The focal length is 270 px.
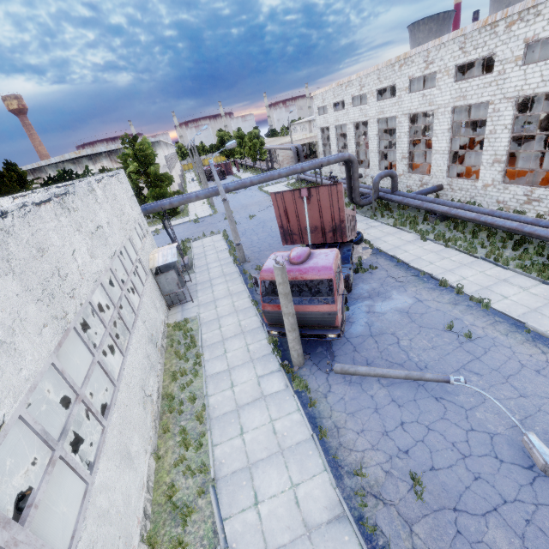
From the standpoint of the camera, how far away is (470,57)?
59.2 ft

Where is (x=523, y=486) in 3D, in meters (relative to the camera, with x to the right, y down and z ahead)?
(5.73, 4.89, 6.32)

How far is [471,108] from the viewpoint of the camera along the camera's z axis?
36344 mm

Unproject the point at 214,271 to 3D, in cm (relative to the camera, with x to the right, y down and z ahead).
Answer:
(-448, -22, 2033)

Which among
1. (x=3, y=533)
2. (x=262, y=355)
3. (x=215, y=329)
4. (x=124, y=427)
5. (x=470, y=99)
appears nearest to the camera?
(x=3, y=533)

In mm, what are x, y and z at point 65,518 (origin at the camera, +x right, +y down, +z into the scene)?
(-5811, 6790, 7637)

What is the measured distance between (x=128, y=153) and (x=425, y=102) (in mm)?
24165

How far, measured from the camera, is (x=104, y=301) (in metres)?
19.5

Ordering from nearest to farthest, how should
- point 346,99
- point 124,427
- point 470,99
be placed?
point 124,427 → point 470,99 → point 346,99

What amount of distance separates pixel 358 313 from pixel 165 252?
449 inches

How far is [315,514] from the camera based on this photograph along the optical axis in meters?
6.64

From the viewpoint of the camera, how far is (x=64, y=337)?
20.8 ft

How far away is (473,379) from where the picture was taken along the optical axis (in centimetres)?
883

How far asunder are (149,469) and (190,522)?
1971mm

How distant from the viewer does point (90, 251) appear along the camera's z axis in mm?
8953

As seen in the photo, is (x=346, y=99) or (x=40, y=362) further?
(x=346, y=99)

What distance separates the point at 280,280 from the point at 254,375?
457 cm

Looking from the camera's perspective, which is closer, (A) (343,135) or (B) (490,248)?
(B) (490,248)

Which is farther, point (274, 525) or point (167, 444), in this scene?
point (167, 444)

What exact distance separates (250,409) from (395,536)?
5.08 m

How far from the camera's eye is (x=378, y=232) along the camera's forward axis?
20.3 m

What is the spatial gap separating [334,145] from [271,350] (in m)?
34.3

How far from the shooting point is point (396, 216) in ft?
73.3
